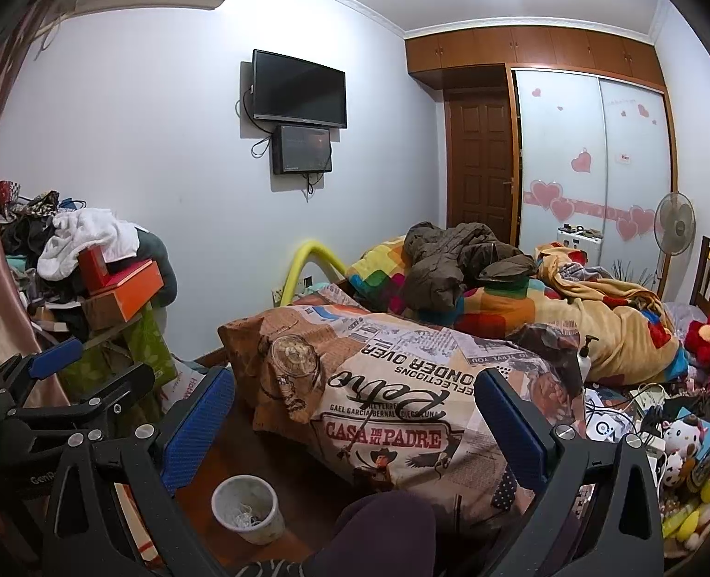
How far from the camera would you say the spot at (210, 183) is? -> roughly 1.22 meters
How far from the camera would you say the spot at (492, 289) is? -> roughly 0.86 meters
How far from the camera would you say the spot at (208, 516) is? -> roughly 0.61 meters
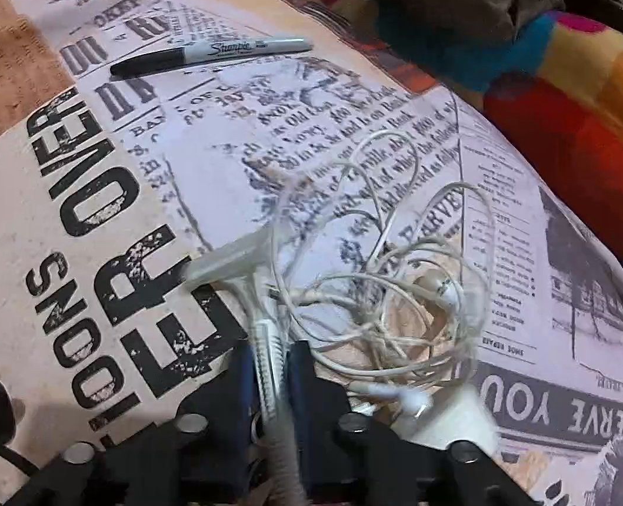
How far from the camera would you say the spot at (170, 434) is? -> roughly 0.07 meters
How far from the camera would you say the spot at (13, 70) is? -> roughly 0.20 meters
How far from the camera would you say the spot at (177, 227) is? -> roughly 0.14 meters
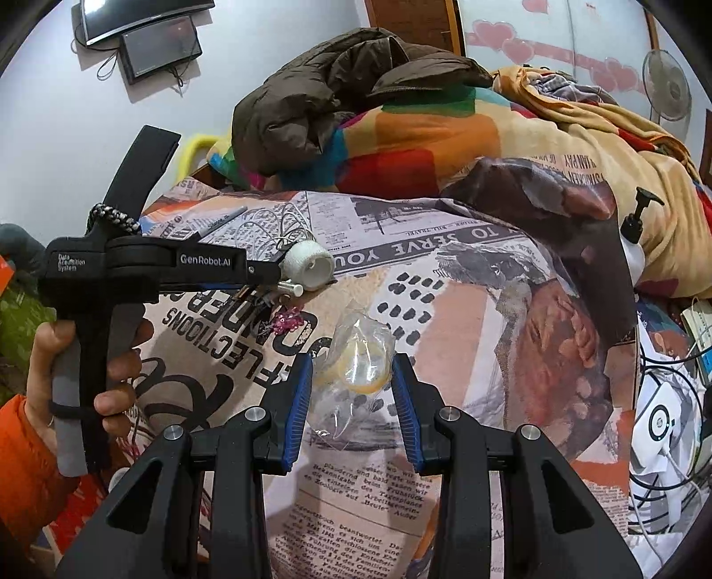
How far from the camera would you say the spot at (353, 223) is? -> roughly 0.29 meters
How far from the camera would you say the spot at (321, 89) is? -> roughly 0.33 meters
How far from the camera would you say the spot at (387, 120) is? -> roughly 0.36 meters
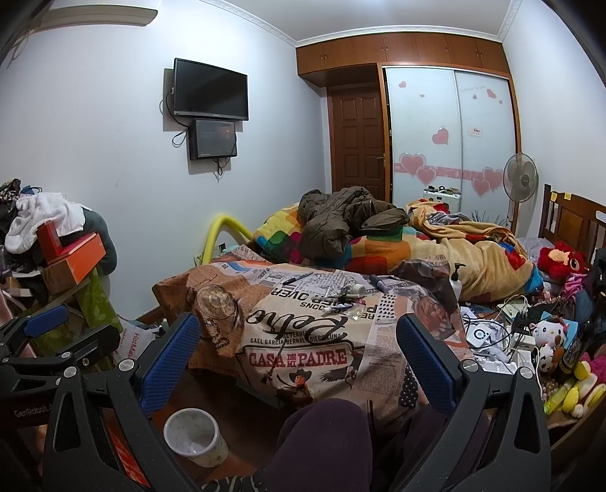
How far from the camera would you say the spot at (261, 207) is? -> roughly 2.16 meters
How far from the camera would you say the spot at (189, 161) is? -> roughly 1.40 meters
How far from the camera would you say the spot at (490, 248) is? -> roughly 0.72 meters
